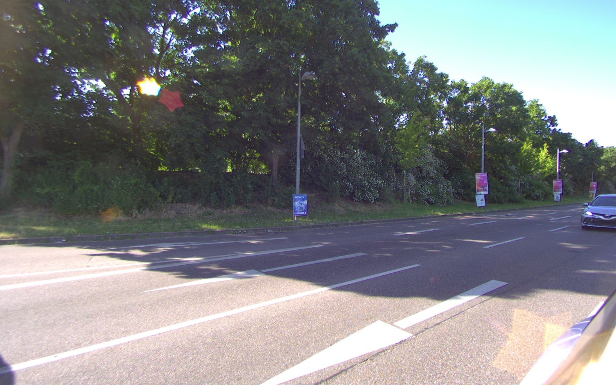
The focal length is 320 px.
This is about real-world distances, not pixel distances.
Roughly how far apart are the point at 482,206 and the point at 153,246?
79.9 feet

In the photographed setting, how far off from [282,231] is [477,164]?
30.2m

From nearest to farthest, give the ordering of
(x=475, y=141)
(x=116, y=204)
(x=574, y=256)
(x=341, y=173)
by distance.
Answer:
(x=574, y=256)
(x=116, y=204)
(x=341, y=173)
(x=475, y=141)

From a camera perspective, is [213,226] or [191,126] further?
[191,126]

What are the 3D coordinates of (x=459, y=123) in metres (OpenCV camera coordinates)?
(16.56, -6.73, 33.98)

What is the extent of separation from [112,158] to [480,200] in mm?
24689

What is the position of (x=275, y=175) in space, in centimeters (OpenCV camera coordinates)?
(-151, -65, 1672)

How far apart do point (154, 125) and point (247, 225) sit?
16.2 ft

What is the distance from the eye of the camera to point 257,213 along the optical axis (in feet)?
48.0

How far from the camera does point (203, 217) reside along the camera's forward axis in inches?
515

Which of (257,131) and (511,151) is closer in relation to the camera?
(257,131)

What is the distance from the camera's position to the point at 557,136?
47.2 metres

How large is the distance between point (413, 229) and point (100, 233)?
419 inches

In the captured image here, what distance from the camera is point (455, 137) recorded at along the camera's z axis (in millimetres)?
30995

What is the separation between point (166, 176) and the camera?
13.8 meters

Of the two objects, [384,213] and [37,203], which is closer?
[37,203]

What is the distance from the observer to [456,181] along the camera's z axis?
28.9 m

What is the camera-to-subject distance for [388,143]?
89.0ft

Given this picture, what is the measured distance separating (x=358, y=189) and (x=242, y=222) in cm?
995

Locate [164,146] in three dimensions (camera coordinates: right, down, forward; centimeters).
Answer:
(-757, -222, 1734)

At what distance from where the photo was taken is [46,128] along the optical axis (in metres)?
13.8

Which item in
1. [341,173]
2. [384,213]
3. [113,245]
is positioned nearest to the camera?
[113,245]

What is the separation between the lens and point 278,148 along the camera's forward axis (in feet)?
48.5
